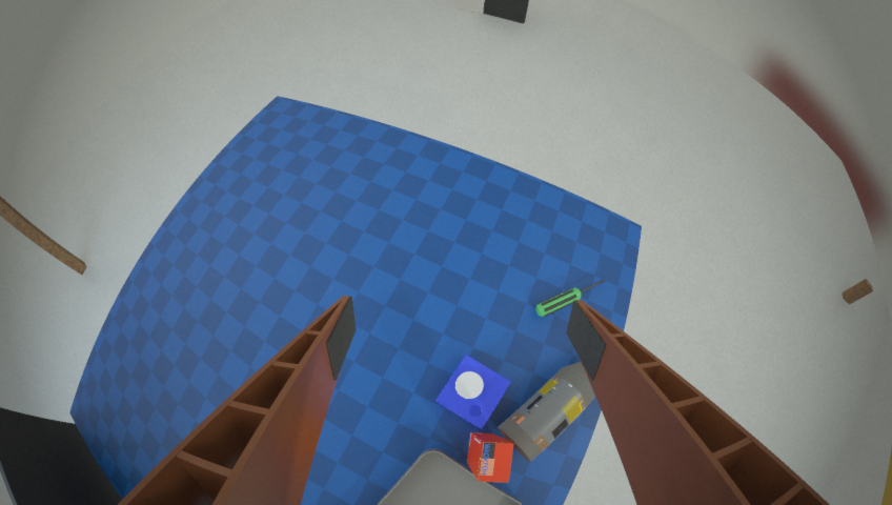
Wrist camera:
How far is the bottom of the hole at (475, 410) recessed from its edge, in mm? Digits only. 5
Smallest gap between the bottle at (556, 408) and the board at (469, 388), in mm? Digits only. 14
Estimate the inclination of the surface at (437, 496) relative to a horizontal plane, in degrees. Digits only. 0
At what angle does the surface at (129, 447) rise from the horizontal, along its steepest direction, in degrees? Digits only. 0
